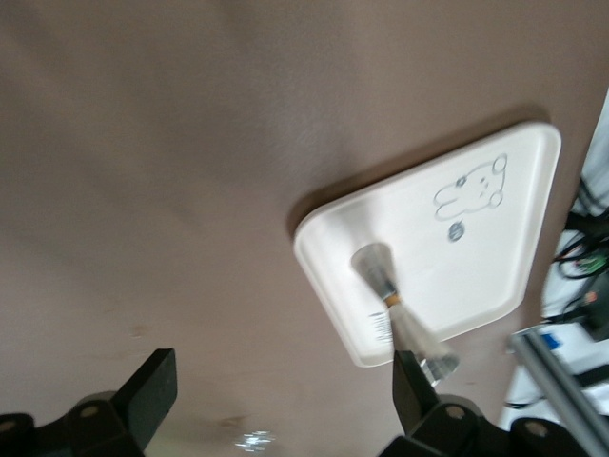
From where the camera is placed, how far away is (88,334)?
32.5cm

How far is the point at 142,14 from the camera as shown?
0.17 metres

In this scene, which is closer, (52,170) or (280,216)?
(52,170)

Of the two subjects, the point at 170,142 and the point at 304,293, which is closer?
the point at 170,142

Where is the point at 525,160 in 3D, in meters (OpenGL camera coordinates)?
(0.178, 0.059, -0.298)

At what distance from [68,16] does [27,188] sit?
10.7 cm

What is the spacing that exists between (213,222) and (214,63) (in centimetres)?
11.4

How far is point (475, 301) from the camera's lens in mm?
455

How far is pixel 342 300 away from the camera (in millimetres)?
380

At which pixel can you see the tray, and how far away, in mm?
(475,258), 385 mm

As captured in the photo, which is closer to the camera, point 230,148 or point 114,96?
point 114,96

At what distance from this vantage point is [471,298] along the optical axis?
446 mm

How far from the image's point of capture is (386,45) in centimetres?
20.9

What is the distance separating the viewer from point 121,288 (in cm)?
29.4

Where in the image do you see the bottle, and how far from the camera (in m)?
[384, 290], 0.344 m

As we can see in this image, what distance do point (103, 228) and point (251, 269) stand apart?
0.12 m

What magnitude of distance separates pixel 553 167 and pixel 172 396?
1.062ft

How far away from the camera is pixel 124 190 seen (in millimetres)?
234

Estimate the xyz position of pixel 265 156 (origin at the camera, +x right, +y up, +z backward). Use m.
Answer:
(-0.027, 0.050, -0.242)
